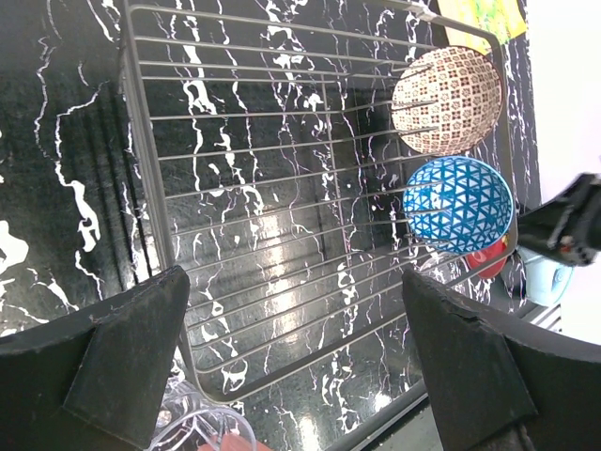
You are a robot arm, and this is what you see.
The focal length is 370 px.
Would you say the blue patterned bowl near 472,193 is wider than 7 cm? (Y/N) Y
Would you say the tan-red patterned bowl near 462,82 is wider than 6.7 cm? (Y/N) Y
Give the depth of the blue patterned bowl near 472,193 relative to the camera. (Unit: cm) 40.2 cm
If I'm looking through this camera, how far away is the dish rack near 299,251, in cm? 38.7 cm
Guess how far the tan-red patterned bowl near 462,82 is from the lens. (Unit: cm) 38.7 cm
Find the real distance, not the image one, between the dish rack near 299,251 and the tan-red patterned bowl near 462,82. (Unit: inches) 9.9 in
